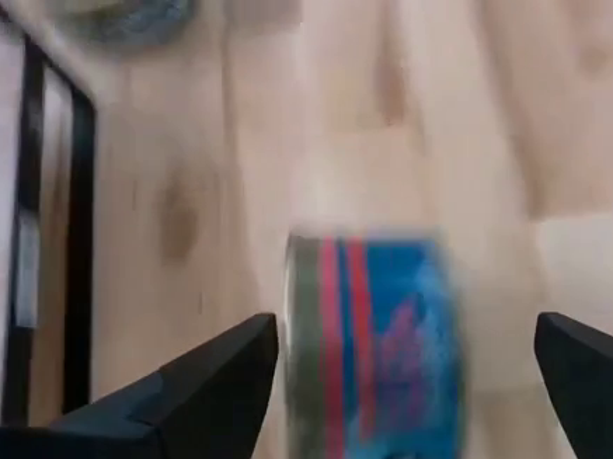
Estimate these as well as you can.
**lateral delta fingertips to the blue-and-red tin at (371, 368)
[mm]**
Left: 10 mm

**Estimate depth: the blue-and-red tin at (371, 368).
[a] 165 mm [b] 113 mm**
b

**What up/down adjustment of the end effector, in its own frame, centers it on the blue-and-red tin at (371, 368)? [mm]**
Down: 10 mm

